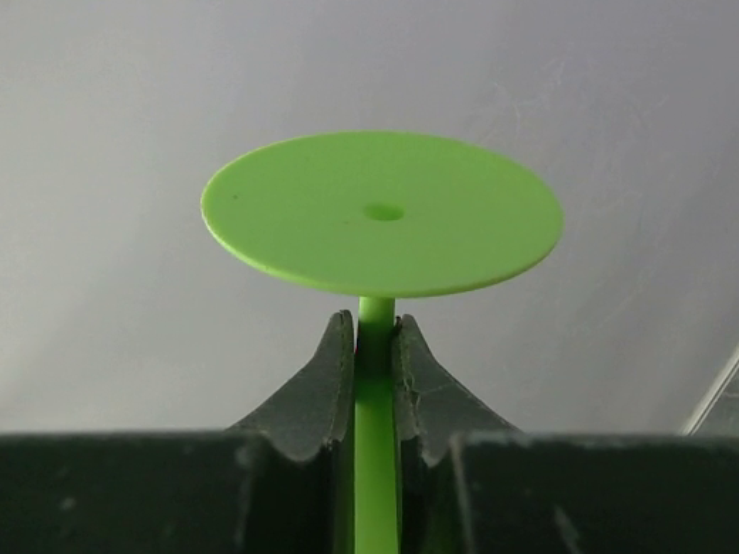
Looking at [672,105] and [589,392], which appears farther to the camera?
[589,392]

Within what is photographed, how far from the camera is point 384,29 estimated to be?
1.890ft

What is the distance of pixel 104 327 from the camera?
0.717 m

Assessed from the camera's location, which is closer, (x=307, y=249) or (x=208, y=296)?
(x=307, y=249)

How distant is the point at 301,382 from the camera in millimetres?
98

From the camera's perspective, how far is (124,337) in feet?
2.365

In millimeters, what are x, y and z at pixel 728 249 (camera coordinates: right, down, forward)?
(423, -33, 638)

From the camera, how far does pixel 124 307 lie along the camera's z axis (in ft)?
2.316

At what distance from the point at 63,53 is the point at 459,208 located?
642 millimetres

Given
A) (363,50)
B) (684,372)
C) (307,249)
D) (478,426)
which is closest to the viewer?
(478,426)

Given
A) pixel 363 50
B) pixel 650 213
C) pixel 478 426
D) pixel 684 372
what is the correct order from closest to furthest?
pixel 478 426
pixel 363 50
pixel 650 213
pixel 684 372

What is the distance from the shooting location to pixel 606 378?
70.8 centimetres

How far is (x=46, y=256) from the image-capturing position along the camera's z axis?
2.253 ft

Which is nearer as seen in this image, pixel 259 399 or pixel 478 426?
pixel 478 426

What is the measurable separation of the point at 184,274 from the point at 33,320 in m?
0.216

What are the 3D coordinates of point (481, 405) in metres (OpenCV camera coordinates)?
(0.018, 0.020, 0.087)

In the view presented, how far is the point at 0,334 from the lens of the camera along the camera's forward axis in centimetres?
73.0

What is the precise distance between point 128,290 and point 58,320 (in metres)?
0.107

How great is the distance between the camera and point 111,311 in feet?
2.327

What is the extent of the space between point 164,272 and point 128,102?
0.200 m

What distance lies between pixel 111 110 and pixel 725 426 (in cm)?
76.3

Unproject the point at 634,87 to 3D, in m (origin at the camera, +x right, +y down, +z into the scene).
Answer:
(0.286, -0.204, 0.583)

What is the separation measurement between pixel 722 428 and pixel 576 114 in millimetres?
380
